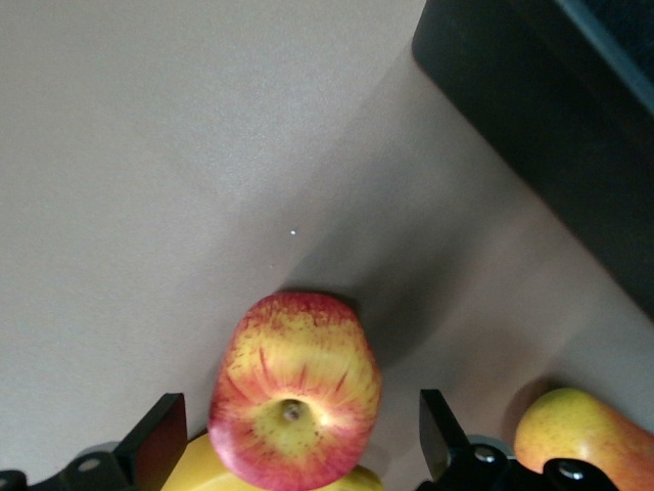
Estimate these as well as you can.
### Distance of the apple at pixel (x=294, y=369) from the gripper fingertips? In cm, please.
3.4cm.

